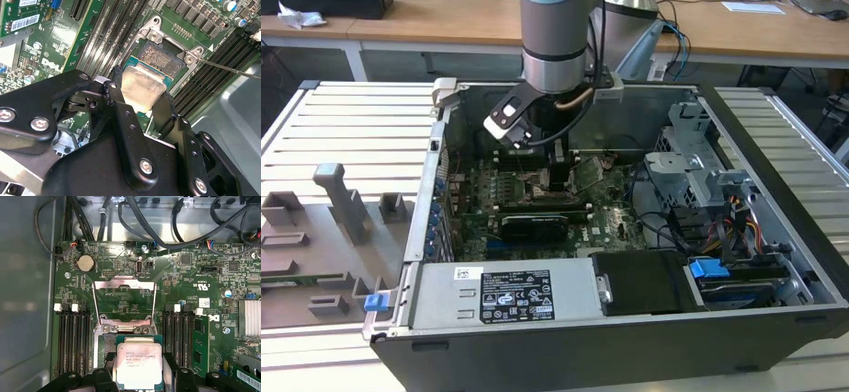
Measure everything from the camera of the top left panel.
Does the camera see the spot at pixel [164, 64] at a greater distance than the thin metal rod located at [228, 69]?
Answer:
yes
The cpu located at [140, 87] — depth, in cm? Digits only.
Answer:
14.5
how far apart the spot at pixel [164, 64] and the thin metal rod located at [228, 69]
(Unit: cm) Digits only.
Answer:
6.3
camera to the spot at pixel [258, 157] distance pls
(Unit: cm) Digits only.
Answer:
13.8
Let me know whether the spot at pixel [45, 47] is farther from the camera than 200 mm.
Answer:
no
